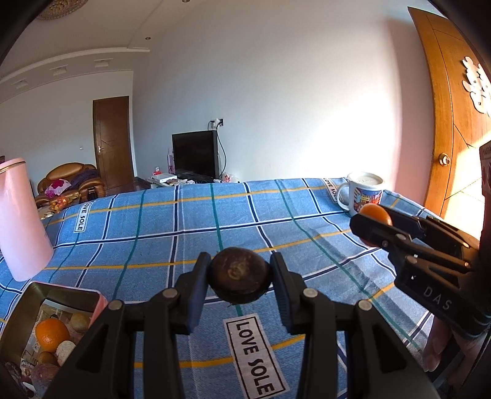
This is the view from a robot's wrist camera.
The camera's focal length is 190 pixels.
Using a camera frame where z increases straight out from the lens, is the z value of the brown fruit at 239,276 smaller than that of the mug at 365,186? yes
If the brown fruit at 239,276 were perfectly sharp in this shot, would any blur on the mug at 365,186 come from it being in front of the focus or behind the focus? behind the focus
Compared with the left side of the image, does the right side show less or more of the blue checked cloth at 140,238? less
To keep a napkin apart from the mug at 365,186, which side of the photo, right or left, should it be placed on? left
